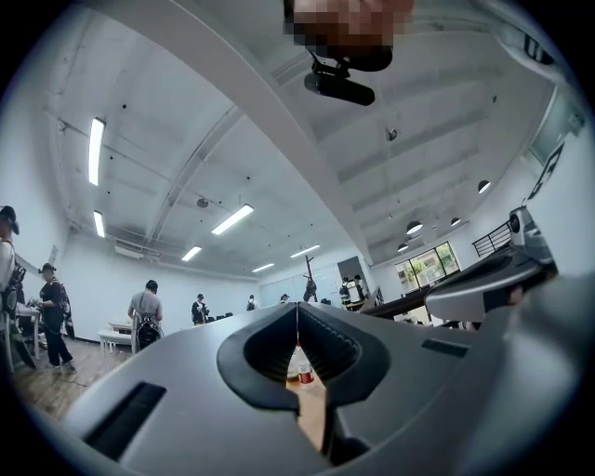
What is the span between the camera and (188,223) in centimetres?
331.3

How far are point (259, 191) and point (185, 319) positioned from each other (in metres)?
4.729

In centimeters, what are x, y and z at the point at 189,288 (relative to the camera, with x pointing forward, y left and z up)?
(403.9, 372.3, -185.7)

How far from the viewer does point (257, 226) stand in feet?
13.825

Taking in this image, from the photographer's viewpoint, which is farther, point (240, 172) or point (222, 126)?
point (240, 172)

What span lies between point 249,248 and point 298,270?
222.1 cm

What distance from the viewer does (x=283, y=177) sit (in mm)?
2814

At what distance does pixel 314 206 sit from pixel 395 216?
3.700m

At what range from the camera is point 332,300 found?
4698mm

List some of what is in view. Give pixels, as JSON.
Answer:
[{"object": "red-labelled bottle", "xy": [303, 370]}]

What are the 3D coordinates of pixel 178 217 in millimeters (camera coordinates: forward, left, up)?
(2997, 3053, 482)

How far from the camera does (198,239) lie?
13.355 ft

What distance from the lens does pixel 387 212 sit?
15.548 ft

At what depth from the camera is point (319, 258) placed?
570.0cm

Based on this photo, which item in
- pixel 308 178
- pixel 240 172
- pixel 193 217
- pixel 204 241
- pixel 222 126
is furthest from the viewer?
pixel 204 241

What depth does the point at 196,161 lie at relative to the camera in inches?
74.03

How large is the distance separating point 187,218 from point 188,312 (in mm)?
3194

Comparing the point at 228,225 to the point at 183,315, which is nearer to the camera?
the point at 228,225
